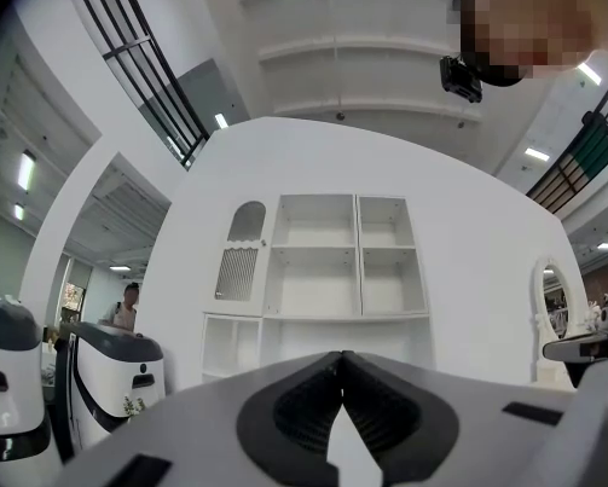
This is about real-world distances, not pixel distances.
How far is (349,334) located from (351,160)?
137.3cm

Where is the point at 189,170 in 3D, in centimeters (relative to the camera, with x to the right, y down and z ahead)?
(-137.1, -86.7, 201.8)

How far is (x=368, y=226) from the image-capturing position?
1.113 meters

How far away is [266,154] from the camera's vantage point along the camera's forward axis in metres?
1.780

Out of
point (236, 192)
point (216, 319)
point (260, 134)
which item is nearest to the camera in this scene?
point (216, 319)

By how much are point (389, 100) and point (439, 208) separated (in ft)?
14.864

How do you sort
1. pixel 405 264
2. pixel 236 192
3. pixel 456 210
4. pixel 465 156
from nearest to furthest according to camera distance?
pixel 405 264 → pixel 456 210 → pixel 236 192 → pixel 465 156

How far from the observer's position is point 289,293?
994 mm

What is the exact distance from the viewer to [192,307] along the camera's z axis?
44.73 inches

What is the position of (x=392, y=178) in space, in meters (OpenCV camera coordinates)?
(0.678, -0.535, 1.310)

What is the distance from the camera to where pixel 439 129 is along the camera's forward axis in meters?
3.805

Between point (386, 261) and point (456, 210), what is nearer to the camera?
point (386, 261)

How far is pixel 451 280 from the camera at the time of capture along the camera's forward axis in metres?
0.849

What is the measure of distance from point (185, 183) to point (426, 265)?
2.406m

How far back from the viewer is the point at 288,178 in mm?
1517

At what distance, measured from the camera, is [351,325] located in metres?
0.884

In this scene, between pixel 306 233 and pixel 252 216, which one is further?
pixel 306 233

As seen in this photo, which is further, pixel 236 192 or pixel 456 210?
pixel 236 192

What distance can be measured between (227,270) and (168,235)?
1.172 metres

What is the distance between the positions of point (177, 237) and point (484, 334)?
235.9 centimetres

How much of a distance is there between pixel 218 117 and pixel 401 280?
514.7 centimetres

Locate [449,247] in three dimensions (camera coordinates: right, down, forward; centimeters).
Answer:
(92.2, 0.3, 94.8)

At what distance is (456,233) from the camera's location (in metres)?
0.977
